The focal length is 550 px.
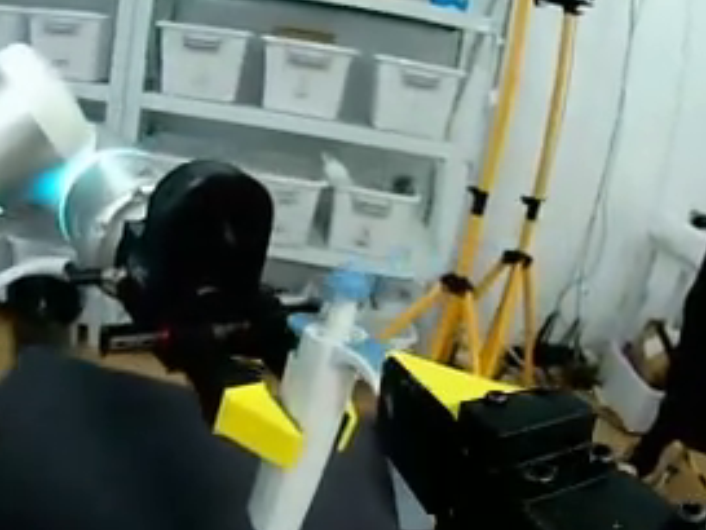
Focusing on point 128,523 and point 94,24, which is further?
point 94,24

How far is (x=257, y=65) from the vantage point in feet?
5.50

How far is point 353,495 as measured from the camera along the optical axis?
526 mm

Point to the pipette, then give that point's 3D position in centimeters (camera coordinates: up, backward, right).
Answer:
(306,402), at (-5.8, -22.6, -1.7)

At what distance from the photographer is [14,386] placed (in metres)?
0.51

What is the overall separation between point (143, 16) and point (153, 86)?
0.24m

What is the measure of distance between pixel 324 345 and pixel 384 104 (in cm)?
153.3

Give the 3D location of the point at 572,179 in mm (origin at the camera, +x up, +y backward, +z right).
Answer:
(330, -2315, 1012)

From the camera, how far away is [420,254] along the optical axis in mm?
1963

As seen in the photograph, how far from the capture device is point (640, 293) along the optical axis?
2.58 meters

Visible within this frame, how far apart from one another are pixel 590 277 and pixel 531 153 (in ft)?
2.35

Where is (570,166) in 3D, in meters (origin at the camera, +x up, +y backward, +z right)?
(0.384, -2.294, 0.994)

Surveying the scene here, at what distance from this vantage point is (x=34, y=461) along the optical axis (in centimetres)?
43.4

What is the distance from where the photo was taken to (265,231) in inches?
11.91

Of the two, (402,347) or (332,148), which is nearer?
(402,347)

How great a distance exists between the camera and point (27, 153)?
0.31m

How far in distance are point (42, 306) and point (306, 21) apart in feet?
4.65

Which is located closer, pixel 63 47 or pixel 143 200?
pixel 143 200
